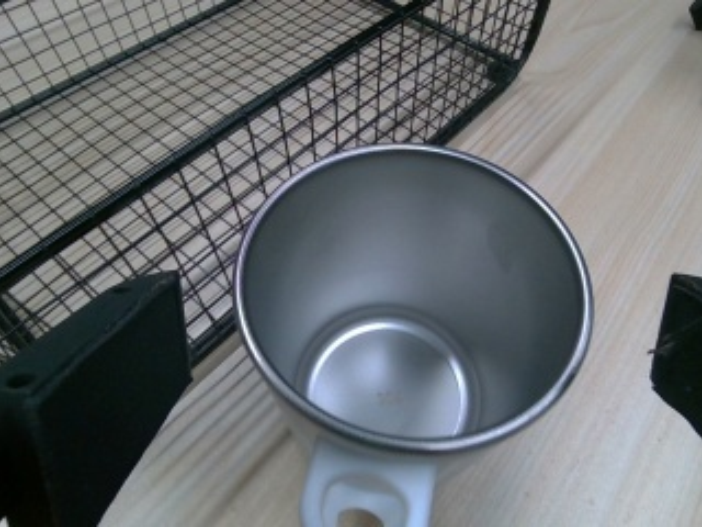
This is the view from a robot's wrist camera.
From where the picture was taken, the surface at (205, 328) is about 21.5 centimetres away.
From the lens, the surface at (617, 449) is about 18.7 centimetres away.
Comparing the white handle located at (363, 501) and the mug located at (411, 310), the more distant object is the mug.
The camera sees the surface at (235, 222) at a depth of 24.9 centimetres.
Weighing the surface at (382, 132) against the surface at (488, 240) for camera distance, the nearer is the surface at (488, 240).
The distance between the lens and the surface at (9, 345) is 21.1 centimetres.
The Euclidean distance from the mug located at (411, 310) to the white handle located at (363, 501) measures 8.6 centimetres.
